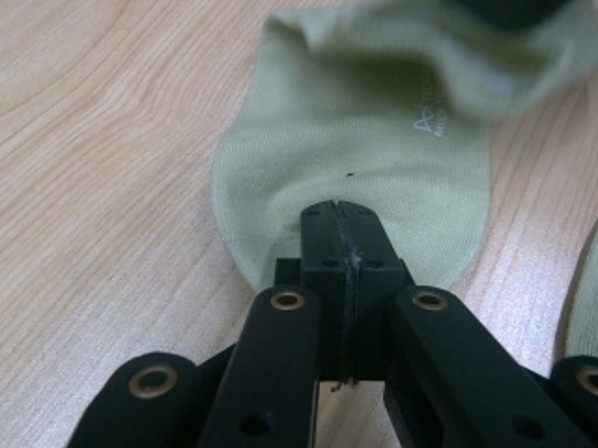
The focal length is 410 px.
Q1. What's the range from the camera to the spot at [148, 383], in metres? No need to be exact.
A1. 0.06m

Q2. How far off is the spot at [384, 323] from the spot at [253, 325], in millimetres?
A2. 26mm

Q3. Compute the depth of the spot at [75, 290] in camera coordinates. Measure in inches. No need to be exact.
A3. 4in

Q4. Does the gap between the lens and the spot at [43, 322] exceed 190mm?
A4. No

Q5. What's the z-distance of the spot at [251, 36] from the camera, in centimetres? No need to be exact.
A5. 15cm

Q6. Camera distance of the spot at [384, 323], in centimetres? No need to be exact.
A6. 8cm

